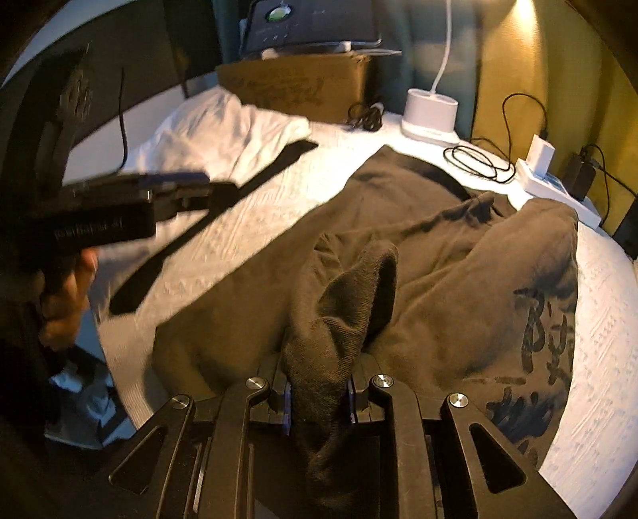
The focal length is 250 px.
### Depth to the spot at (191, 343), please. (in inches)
5.6 in

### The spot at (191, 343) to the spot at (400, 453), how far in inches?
5.5 in

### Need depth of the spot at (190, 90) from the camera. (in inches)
13.7 in

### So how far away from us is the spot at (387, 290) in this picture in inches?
4.5 in

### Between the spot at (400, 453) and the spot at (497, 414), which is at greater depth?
the spot at (497, 414)

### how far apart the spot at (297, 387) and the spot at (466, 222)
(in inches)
7.7 in

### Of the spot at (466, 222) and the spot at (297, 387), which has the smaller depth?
the spot at (297, 387)

